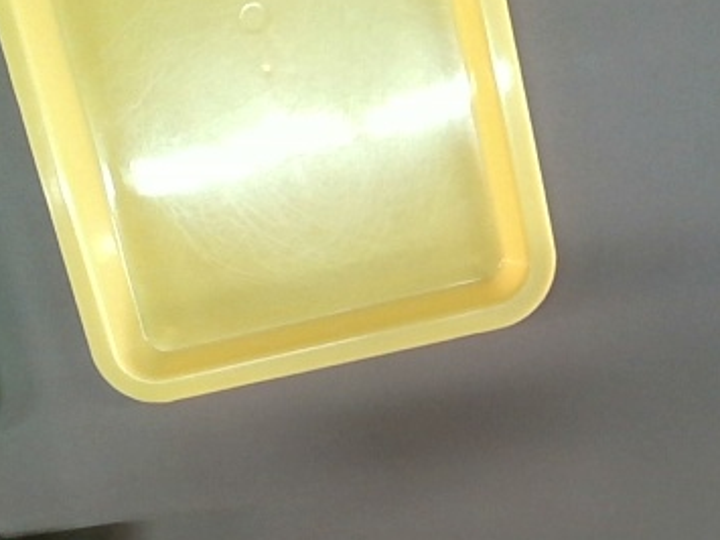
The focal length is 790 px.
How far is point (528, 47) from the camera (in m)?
0.434
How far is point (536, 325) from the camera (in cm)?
46.1
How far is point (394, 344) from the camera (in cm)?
44.5
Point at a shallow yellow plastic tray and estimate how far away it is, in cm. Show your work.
Location: (258, 37)
Endpoints: (29, 129), (510, 33)
Apparent span = √((510 − 29)² + (129 − 33)²) = 490 px
Actual span ≈ 26.2 cm
Depth = focal length × actual span / apparent span = 790 × 26.2 / 490 = 42.2 cm
